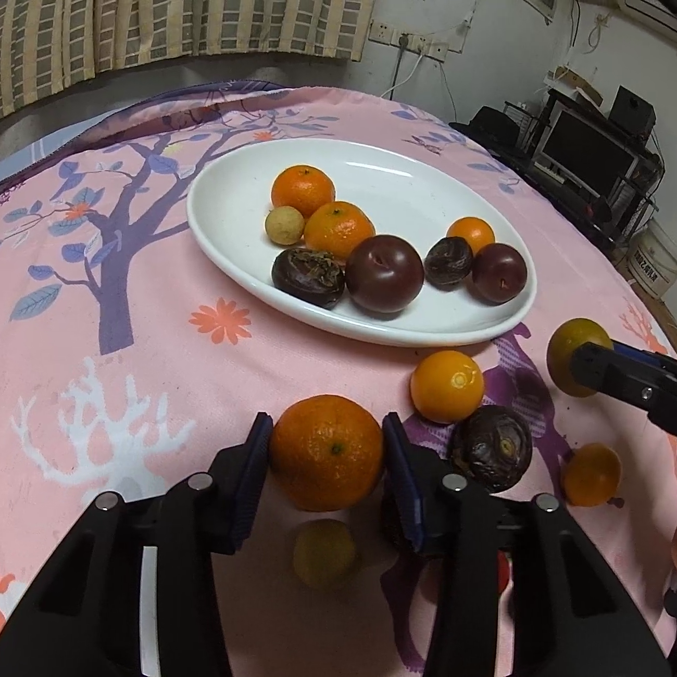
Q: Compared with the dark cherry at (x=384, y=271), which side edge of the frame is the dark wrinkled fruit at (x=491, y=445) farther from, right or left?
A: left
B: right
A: A: left
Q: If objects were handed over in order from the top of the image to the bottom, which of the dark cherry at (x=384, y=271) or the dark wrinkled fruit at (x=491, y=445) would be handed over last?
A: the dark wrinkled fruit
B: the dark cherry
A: A: the dark wrinkled fruit
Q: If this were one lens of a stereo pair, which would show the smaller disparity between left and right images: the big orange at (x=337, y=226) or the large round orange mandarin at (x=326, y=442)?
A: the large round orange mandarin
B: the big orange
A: B: the big orange
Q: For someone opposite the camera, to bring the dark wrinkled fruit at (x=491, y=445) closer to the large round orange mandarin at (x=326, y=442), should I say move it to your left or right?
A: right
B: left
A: A: right
